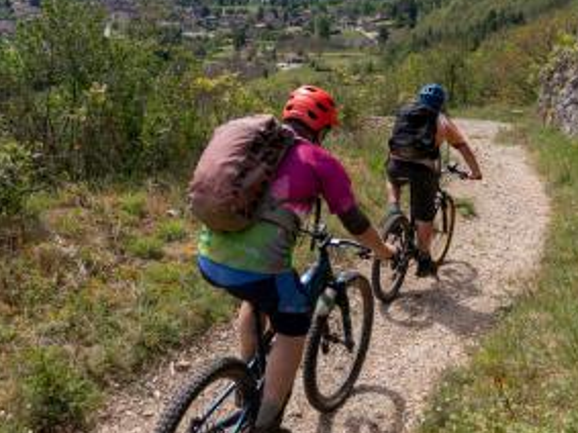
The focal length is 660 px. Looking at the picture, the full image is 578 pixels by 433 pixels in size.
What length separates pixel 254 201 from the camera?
12.6ft

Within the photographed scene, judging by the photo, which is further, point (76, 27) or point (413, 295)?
point (76, 27)

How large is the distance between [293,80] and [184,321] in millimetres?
16740

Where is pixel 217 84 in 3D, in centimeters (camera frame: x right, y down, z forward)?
(-128, -242, 1169)

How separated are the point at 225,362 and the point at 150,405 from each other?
206 centimetres

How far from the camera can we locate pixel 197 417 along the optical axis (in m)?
4.20

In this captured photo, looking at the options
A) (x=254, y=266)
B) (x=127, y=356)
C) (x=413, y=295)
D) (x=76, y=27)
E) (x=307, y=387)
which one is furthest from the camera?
(x=76, y=27)

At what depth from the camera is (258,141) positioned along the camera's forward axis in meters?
3.78

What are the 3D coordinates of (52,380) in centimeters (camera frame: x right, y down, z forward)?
(-191, 129, 567)

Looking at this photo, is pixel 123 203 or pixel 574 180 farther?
pixel 574 180

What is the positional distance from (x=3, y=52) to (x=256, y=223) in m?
8.03

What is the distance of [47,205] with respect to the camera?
8.88m

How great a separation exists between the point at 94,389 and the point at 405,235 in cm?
365

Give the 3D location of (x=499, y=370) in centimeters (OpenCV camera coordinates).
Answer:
(176, 125, 567)

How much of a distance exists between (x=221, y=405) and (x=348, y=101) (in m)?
13.5

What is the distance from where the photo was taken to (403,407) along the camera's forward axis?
5.78m

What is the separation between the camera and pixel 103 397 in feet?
19.4

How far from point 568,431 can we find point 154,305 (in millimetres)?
4247

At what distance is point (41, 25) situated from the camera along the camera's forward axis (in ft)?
34.0

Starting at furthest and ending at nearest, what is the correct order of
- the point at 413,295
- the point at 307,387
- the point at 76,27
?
the point at 76,27 > the point at 413,295 > the point at 307,387

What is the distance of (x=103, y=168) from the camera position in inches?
402
